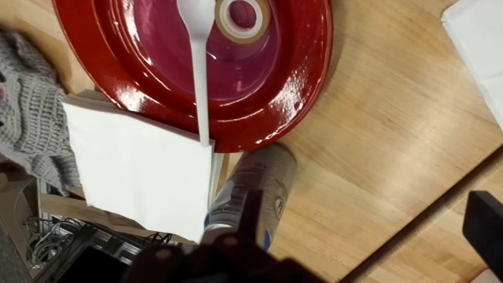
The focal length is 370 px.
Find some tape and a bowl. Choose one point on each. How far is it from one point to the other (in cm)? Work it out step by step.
Tape: at (261, 15), depth ≈ 30.0 cm
Bowl: at (156, 44), depth ≈ 35.2 cm
Offset in the image plane ≈ 10.7 cm
Depth offset = 35.2 - 30.0 = 5.2 cm
Straight-line distance = √(offset in the image plane² + depth offset²) = √(10.7² + 5.2²) = 11.9 cm
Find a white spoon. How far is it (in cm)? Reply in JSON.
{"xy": [199, 58], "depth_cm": 30.9}
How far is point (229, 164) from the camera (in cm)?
43.2
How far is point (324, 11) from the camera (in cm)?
27.9
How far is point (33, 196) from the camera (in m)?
1.978
